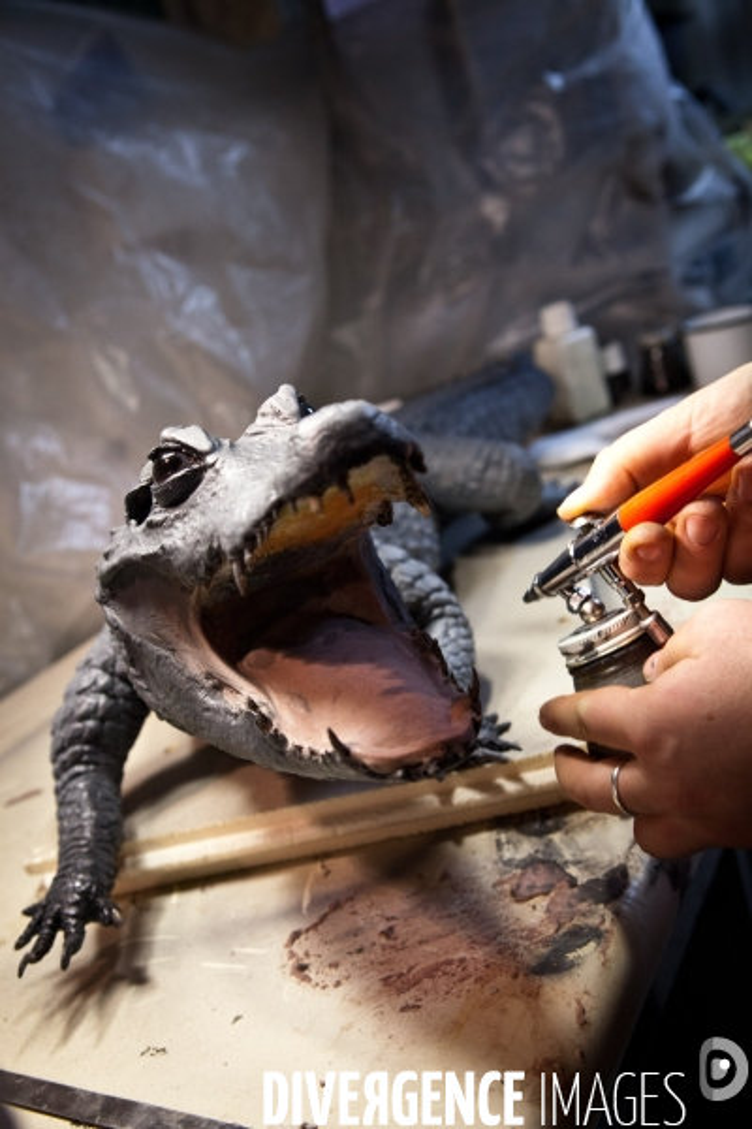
I want to know how far the wooden dowel is from the camera. Answer in a sentence.
The distance between the lens and the wooden dowel is 71.0cm.
camera to the orange airbrush handle distance pls
Answer in a sentence.
The orange airbrush handle sits 58.6cm from the camera.
Tell me the distance between the camera and the spot at pixel 290,644. Answer in a sentence.
From where the picture was taken, the spot at pixel 290,644 is about 64.6cm away.
